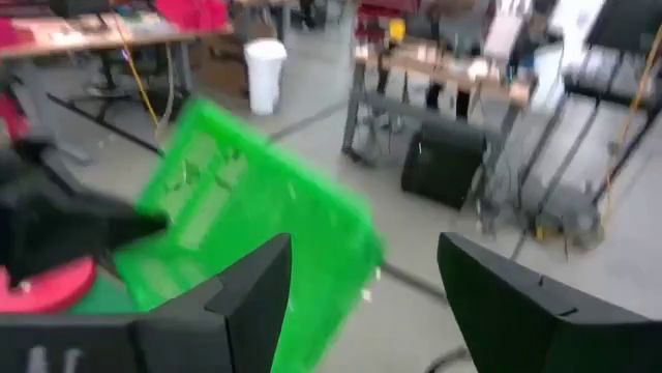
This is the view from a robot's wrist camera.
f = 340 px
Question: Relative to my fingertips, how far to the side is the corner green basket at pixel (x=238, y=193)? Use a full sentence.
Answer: The left/right displacement of the corner green basket at pixel (x=238, y=193) relative to the tool tip is 68 mm to the left.

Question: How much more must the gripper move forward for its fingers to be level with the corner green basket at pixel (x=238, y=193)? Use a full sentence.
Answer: Only counting the approach direction, the corner green basket at pixel (x=238, y=193) is forward of the fingertip plane by 95 mm.

